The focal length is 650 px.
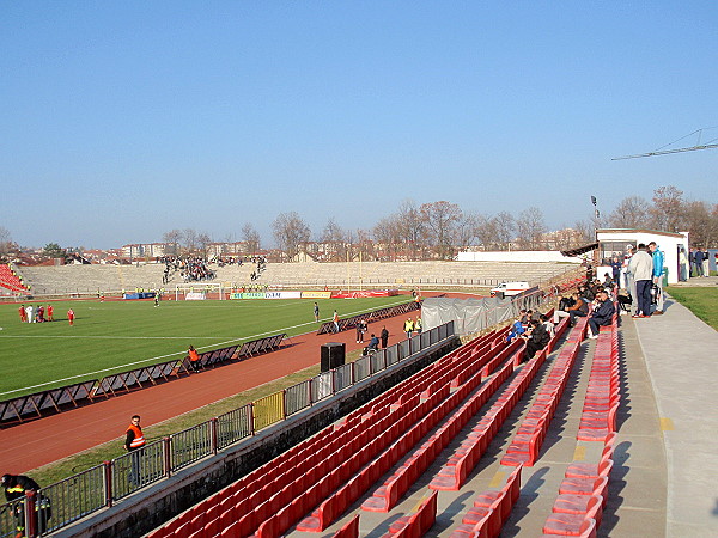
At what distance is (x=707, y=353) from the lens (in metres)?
17.0

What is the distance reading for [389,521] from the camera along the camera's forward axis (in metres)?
8.78

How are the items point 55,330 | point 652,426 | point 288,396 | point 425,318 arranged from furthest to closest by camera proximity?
1. point 55,330
2. point 425,318
3. point 288,396
4. point 652,426

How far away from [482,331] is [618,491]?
79.1 feet

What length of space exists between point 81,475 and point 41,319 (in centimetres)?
4532

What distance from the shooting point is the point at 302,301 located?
66875 mm

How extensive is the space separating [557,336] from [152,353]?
19.9 m

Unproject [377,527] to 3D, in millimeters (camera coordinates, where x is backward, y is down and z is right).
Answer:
(-8602, 3417, 245)

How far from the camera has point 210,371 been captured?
2766cm

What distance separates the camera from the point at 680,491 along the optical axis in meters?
8.25

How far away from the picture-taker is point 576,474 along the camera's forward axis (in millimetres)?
8430

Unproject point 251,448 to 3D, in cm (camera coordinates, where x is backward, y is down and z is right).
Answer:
(-1473, 407, -242)

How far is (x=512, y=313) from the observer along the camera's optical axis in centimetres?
3325

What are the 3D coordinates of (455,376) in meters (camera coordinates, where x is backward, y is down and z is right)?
(-18.78, 3.08, 2.77)

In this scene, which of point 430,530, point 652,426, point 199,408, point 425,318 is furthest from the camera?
point 425,318

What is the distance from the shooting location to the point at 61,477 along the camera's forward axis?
14.4 m

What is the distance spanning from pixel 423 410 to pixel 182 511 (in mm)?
5573

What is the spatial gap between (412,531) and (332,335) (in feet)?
104

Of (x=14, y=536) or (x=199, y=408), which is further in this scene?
(x=199, y=408)

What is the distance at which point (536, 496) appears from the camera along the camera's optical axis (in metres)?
8.85

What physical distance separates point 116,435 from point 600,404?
12814mm

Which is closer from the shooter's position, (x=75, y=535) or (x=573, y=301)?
(x=75, y=535)

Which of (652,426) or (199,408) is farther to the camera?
(199,408)
